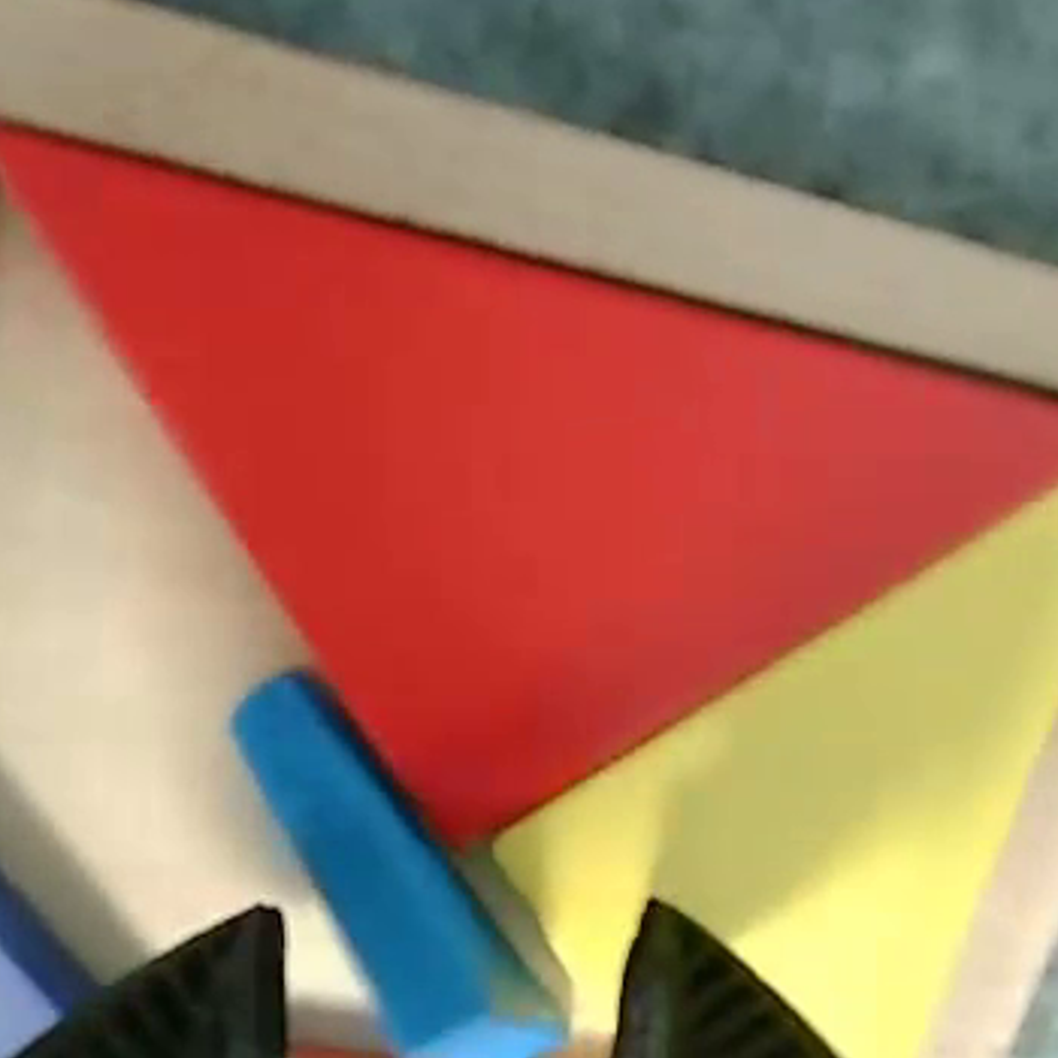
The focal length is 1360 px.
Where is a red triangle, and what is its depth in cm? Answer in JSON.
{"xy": [542, 500], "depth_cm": 11.2}
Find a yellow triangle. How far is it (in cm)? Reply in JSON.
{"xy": [823, 814], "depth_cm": 12.5}
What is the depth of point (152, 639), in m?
0.119
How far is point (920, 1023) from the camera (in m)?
0.136
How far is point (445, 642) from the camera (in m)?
0.114
